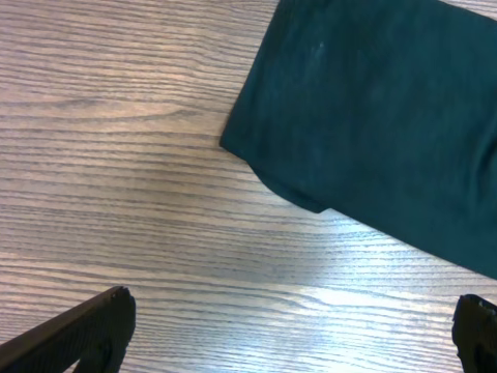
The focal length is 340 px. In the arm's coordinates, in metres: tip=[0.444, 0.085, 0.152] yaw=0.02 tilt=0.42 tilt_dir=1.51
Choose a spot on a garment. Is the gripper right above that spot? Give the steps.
Garment: at (422, 120)
Where the gripper would land: (287, 225)
Offset right in the image ≈ 0.100 m
Offset up in the image ≈ 0.080 m
Image right, in the arm's axes = (cos(yaw), sin(yaw)) = (cos(0.02), sin(0.02)) = (1.000, 0.020)
Image up, in the arm's axes = (-sin(yaw), cos(yaw)) = (-0.020, 1.000)
Move = offset right * image right + offset up * image up = 0.100 * (1.000, 0.020) + 0.080 * (-0.020, 1.000) = (0.098, 0.082) m
New position = tip + move = (0.444, 0.085) + (0.098, 0.082) = (0.542, 0.167) m
Length of the move = sqrt(0.098^2 + 0.082^2) = 0.128 m
Lined up (within 0.02 m)? 0.128 >= 0.02, so no
